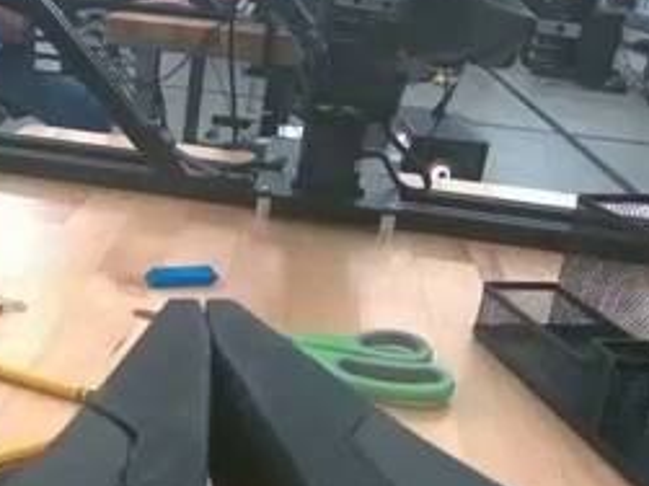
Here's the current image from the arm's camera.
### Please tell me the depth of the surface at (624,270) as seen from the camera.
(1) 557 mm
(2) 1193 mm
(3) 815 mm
1

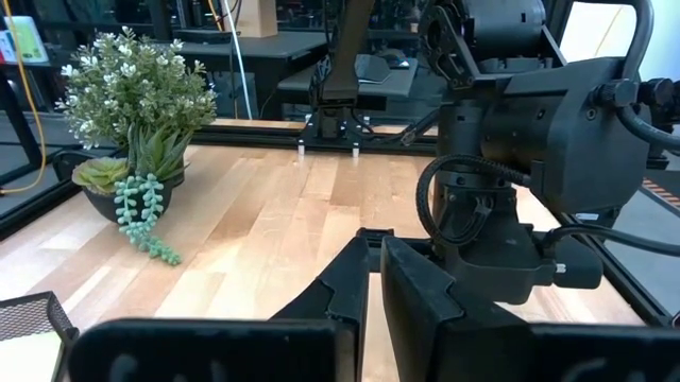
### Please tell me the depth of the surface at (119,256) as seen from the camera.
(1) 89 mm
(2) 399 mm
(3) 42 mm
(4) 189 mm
2

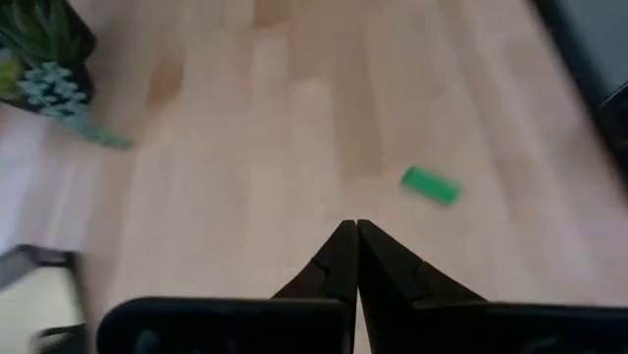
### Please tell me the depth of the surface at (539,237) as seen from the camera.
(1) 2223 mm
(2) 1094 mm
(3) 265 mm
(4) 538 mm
3

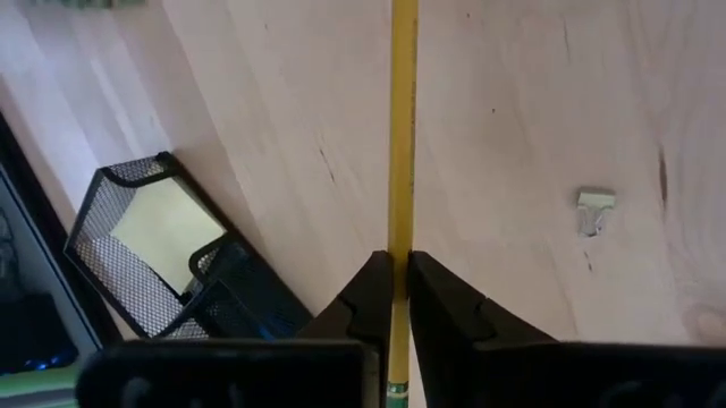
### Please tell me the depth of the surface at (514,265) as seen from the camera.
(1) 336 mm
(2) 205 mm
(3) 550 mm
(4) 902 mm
2

